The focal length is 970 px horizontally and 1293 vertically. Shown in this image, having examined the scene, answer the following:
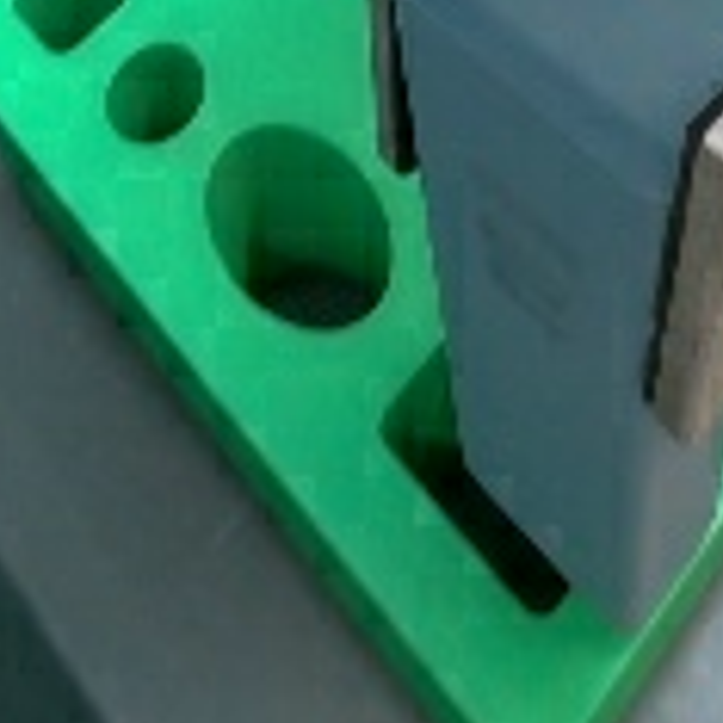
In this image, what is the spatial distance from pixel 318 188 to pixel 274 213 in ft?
0.054

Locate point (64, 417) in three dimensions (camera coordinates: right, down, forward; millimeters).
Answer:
(-85, 13, 294)

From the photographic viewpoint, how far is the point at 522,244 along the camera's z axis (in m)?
0.141

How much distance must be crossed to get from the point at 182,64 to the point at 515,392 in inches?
5.86

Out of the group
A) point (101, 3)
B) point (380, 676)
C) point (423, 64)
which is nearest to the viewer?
point (423, 64)

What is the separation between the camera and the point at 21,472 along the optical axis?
0.949 feet

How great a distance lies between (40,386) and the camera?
30.0cm

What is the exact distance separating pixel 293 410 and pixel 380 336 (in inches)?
0.95

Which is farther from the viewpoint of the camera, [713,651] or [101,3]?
[101,3]

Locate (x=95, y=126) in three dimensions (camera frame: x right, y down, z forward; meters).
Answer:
(-0.069, -0.046, 0.268)

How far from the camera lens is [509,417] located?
177mm

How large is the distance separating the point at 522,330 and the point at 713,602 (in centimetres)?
12.1

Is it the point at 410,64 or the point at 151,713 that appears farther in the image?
the point at 151,713

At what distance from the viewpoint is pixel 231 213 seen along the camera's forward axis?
27.0cm

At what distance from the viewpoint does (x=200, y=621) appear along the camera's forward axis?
264 millimetres

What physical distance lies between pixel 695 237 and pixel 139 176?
178mm

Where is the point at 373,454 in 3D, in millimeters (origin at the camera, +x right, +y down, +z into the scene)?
(3, 16, 220)

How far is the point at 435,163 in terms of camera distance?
0.150 metres

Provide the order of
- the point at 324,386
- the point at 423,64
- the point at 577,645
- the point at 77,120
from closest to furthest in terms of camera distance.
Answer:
the point at 423,64, the point at 577,645, the point at 324,386, the point at 77,120

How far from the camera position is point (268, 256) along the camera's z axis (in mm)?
292

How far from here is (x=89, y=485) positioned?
0.933 ft

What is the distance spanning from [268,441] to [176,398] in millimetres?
74

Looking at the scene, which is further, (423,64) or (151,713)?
(151,713)
